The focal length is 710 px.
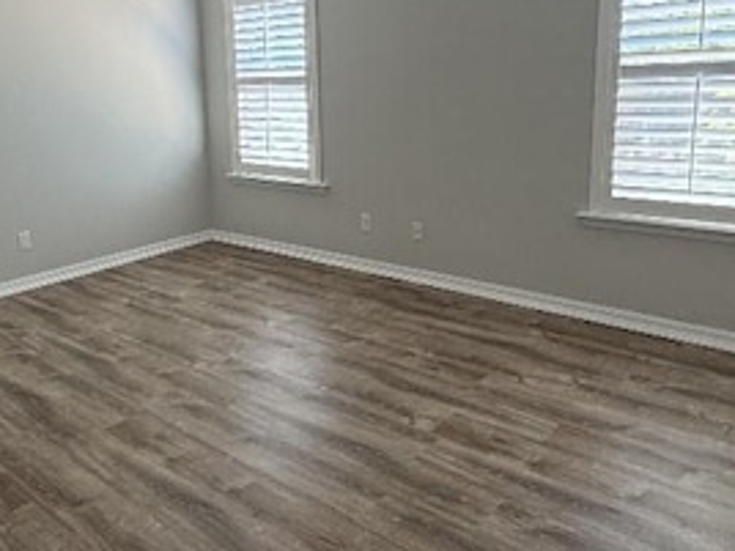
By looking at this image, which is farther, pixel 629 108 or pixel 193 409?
pixel 629 108

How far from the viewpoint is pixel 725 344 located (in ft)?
13.0

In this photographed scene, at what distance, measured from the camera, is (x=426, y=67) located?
4539 mm

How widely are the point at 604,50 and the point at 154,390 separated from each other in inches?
114

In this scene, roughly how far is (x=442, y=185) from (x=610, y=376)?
162cm

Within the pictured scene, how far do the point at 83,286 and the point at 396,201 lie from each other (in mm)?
2288

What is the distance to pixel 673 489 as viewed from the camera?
2762 millimetres

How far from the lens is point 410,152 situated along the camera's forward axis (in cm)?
477

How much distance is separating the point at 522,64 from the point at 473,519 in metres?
2.66

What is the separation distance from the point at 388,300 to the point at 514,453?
1.81 m

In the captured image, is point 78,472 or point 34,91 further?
point 34,91

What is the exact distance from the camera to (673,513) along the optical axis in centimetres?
263

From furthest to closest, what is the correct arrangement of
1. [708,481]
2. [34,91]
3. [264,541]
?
[34,91], [708,481], [264,541]

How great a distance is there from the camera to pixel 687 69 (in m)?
3.68

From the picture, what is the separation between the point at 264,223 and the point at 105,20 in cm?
205

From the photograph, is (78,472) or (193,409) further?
(193,409)

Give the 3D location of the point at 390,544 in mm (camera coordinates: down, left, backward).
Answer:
(829, -39, -2377)

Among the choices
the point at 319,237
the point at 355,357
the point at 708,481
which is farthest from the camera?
the point at 319,237

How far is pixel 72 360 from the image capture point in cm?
360

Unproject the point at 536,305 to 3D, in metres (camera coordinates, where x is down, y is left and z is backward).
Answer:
(0.15, -0.93, -4.49)

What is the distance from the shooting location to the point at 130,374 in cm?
346

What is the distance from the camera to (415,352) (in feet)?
12.5

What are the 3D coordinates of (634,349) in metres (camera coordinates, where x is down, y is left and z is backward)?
(0.34, -1.27, -3.92)
